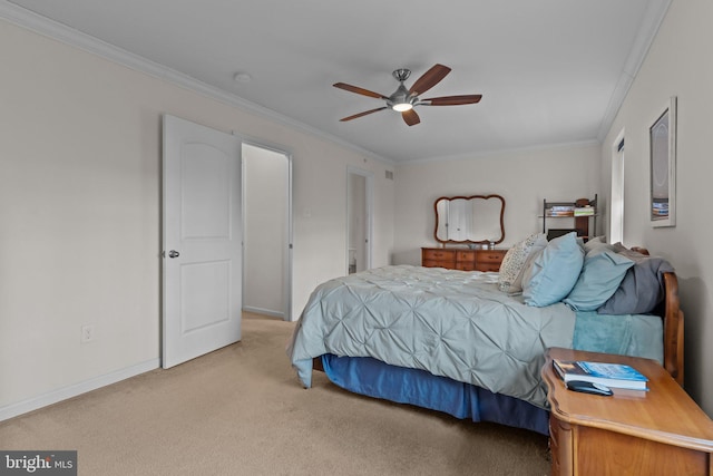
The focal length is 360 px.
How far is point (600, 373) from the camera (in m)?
1.309
